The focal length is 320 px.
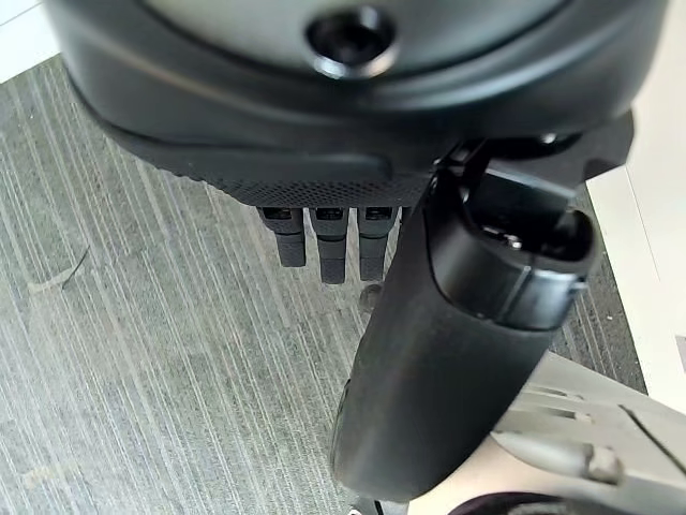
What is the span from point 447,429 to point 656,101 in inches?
19.06

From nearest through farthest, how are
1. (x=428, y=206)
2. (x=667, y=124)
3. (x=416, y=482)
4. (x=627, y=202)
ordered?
(x=428, y=206), (x=416, y=482), (x=667, y=124), (x=627, y=202)

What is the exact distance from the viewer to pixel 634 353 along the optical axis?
53.7 centimetres

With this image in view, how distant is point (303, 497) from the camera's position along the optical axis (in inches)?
23.51

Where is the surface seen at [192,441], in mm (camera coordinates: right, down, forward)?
(-310, 322, 609)

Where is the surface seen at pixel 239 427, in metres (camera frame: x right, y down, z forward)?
(-0.219, 0.291, 0.600)

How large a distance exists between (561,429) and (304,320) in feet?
1.733

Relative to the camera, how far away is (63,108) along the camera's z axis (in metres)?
0.597

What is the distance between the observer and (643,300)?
48.0cm

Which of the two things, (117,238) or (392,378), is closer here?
(392,378)

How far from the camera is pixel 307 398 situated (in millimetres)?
587

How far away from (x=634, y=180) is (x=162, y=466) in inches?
35.54

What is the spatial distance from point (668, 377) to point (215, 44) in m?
0.676

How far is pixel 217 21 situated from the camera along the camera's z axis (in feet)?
0.139

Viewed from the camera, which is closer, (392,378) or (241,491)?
(392,378)

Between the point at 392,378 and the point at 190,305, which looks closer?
the point at 392,378

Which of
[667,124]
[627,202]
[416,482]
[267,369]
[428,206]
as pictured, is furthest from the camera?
[267,369]

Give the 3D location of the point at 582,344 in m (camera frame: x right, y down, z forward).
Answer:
(0.379, 0.127, 0.548)

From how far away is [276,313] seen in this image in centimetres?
58.4

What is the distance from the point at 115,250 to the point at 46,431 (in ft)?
1.277

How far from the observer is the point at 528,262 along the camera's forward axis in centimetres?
5.3

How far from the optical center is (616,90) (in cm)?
4.7

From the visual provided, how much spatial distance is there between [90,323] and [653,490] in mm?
789
